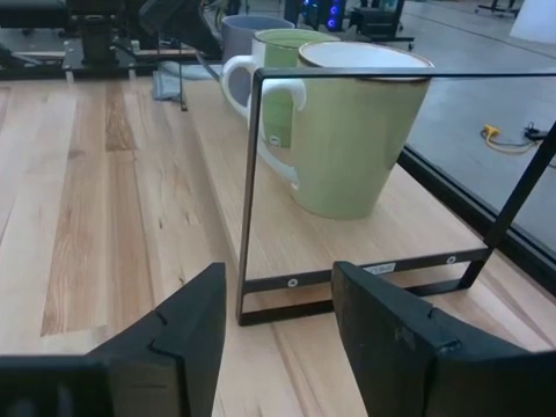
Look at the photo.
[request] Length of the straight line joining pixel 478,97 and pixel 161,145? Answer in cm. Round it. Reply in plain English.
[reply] 378 centimetres
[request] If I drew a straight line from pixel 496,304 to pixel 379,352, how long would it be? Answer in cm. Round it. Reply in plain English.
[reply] 30 centimetres or so.
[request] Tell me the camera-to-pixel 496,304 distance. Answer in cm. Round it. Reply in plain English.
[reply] Estimated at 33 centimetres.
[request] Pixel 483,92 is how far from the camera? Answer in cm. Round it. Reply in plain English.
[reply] It's about 370 centimetres away.
